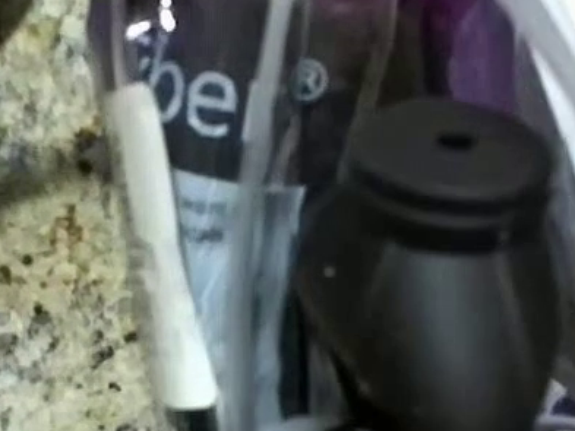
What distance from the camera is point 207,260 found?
0.544 feet

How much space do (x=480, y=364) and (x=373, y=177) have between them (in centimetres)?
2.5

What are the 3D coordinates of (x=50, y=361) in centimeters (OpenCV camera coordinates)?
(-6.2, 3.8, 27.5)

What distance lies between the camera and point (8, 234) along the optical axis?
0.270 m

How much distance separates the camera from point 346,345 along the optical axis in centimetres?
12.9

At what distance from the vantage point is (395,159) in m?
0.125

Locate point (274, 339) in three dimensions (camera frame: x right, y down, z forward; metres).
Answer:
(-0.002, 0.019, 0.164)

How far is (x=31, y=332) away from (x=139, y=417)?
0.036m

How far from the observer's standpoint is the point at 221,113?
0.549ft

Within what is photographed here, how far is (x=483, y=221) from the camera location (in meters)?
0.121

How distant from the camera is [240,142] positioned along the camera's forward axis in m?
0.167

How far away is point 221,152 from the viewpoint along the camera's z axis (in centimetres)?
16.7

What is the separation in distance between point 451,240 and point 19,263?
17.4 centimetres

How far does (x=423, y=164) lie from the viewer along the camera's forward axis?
125 millimetres

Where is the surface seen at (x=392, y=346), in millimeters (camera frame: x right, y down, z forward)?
(12, 15, 124)
